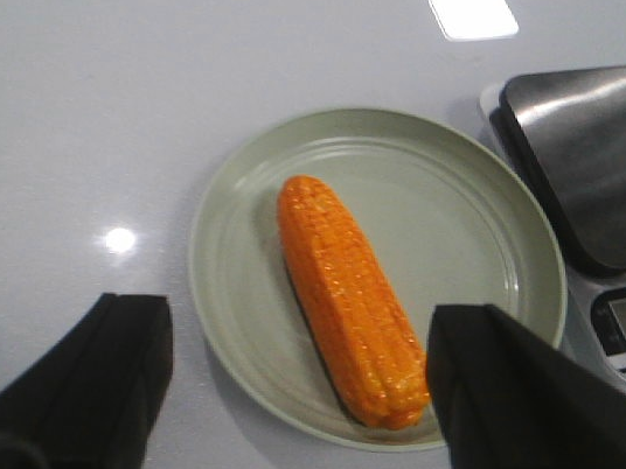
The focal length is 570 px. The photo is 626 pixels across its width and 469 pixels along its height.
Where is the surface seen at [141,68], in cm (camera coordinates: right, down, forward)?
(-11.5, -11.2, 38.0)

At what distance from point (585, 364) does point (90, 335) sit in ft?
0.950

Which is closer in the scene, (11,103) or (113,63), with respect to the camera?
(11,103)

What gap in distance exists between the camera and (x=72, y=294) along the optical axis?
0.299 m

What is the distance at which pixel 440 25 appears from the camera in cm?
43.8

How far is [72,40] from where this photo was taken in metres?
0.385

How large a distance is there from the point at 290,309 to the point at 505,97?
0.186m

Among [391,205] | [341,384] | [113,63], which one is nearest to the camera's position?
[341,384]

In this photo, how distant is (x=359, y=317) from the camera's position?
265mm

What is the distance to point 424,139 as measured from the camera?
13.82 inches

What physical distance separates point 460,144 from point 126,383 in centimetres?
29.1

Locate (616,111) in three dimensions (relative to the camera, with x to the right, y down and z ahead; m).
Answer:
(0.189, -0.077, 0.359)

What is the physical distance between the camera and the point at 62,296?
29.8 centimetres

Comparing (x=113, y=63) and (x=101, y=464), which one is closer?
(x=101, y=464)

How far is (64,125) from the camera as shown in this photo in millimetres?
350

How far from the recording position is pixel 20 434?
0.249 feet

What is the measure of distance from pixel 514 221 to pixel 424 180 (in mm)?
57

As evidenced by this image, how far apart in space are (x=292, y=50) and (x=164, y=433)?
26.6cm

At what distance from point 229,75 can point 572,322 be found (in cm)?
26.1

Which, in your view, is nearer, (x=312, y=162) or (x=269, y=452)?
(x=269, y=452)

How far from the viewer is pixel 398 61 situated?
0.412 metres

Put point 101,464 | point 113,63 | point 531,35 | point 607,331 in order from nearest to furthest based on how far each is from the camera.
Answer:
point 101,464, point 607,331, point 113,63, point 531,35

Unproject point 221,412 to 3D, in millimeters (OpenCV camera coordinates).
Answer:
(-44, 85, 280)
